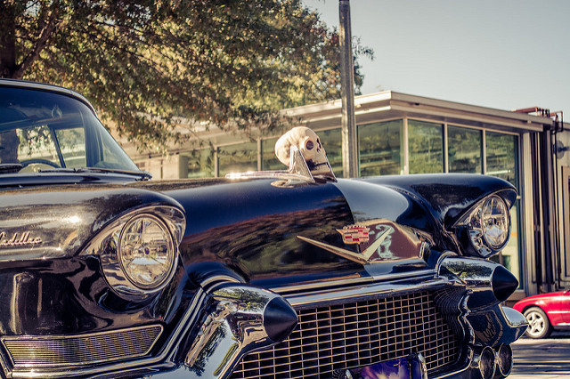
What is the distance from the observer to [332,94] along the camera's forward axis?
24375mm

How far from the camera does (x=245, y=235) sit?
86.9 inches

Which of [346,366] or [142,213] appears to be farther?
[346,366]

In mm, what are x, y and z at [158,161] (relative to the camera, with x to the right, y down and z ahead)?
(-3813, -849, 18797)

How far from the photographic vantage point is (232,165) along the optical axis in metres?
16.9

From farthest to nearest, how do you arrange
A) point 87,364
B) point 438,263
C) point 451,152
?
point 451,152 > point 438,263 > point 87,364

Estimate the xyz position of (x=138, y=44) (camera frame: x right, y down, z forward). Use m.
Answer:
(-2.54, -2.51, 10.77)

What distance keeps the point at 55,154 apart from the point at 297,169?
1.25m

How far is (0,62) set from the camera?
9.61 meters

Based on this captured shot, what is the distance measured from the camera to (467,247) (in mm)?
2939

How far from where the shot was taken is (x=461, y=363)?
2.68 m

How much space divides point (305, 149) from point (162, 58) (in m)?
8.89

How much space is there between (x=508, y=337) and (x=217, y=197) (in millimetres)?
1534

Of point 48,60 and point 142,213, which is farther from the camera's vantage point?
point 48,60

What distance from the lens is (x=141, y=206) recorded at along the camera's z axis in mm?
1796

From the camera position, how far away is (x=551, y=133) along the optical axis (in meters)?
17.0

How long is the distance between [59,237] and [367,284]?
113 cm

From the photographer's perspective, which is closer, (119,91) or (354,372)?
(354,372)

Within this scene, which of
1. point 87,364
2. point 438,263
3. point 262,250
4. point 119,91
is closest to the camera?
point 87,364

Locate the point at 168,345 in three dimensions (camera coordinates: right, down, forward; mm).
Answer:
(-355, 478, 1899)

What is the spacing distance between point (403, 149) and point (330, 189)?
11458 millimetres

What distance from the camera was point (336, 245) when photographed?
2.36 m

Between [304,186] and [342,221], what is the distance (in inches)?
8.6
